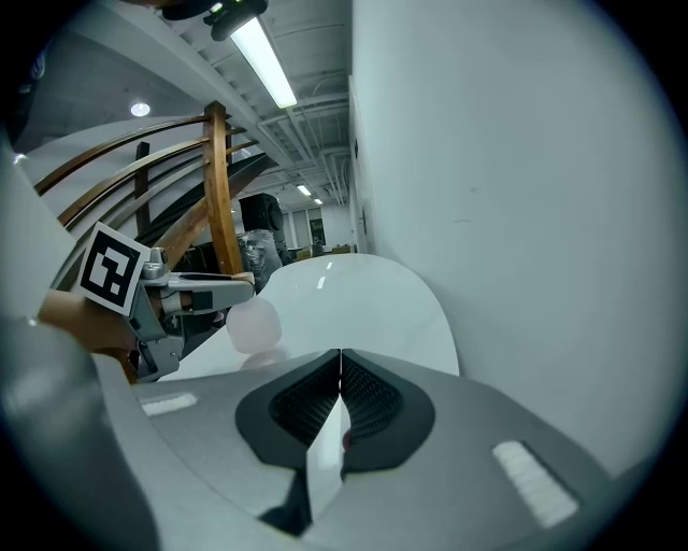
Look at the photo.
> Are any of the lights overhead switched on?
Yes, several of the ceiling lights are glowing.
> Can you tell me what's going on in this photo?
A fisheye view looks past a gripper's dark ridged jaws to a glossy white table beside a plain wall, with another mechanical gripper near a pale rounded object on the left and wooden railings behind it.
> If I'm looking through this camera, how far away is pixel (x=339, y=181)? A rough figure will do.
3327 mm
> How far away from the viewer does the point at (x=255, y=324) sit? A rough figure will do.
192 mm
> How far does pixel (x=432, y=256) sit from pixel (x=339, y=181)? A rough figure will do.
3565 mm
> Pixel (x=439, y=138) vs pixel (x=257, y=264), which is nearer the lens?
pixel (x=439, y=138)
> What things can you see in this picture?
Gripper jaws, a white table, a black-and-white square marker, wooden railings, ceiling lights, a pale wall
